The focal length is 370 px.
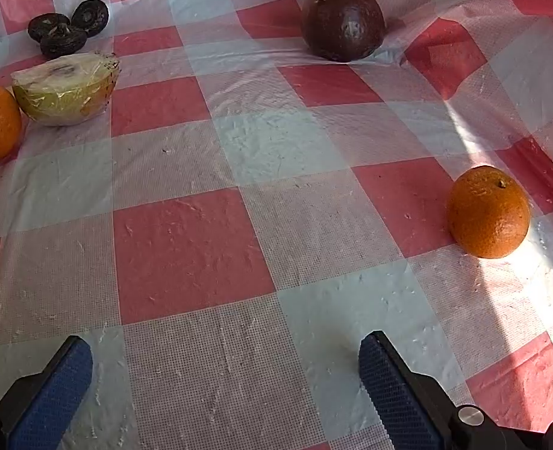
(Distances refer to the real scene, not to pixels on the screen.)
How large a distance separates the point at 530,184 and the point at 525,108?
0.047 m

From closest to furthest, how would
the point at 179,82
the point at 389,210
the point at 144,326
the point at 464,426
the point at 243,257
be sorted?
1. the point at 464,426
2. the point at 144,326
3. the point at 243,257
4. the point at 389,210
5. the point at 179,82

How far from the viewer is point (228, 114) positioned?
0.203 metres

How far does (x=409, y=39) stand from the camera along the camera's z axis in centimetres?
24.9

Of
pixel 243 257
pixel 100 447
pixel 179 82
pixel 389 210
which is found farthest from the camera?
pixel 179 82

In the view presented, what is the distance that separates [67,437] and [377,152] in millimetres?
191

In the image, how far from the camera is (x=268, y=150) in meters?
0.186

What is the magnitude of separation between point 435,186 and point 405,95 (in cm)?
9.4

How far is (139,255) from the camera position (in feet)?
0.455

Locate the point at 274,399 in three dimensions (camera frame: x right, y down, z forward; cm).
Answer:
(0.1, 5.5, 10.9)

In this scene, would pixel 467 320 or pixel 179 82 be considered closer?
pixel 467 320

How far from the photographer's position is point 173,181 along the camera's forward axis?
16.6 centimetres

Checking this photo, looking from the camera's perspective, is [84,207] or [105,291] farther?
[84,207]

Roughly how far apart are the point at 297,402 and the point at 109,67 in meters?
0.192

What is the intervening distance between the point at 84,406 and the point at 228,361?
5.1cm

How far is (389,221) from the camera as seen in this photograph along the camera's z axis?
0.531 feet

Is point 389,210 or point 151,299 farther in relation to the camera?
point 389,210

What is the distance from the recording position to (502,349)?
0.126 meters

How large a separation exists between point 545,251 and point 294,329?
0.478 feet

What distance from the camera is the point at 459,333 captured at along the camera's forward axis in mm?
129

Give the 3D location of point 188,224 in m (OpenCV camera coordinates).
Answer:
(-0.036, 0.000, 0.151)

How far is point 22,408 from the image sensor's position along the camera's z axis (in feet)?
0.207

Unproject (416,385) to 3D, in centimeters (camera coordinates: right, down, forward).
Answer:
(3.7, 3.9, 8.3)
